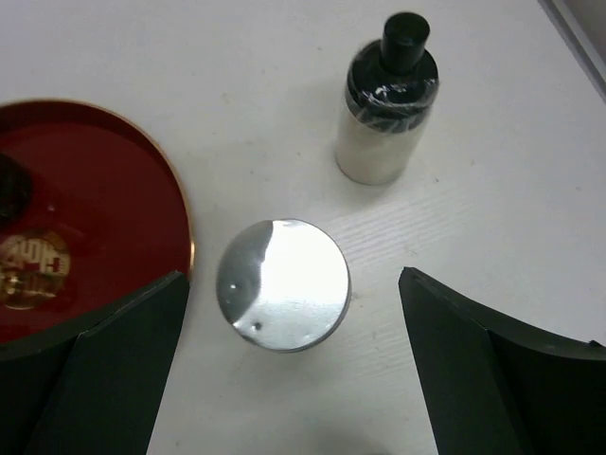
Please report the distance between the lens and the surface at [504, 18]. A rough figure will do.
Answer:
15 inches
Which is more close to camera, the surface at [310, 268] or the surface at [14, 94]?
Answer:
the surface at [310, 268]
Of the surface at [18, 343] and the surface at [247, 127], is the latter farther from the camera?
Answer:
yep
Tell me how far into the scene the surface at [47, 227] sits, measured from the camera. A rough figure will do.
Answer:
13 inches
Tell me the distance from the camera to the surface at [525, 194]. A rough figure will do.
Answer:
13 inches
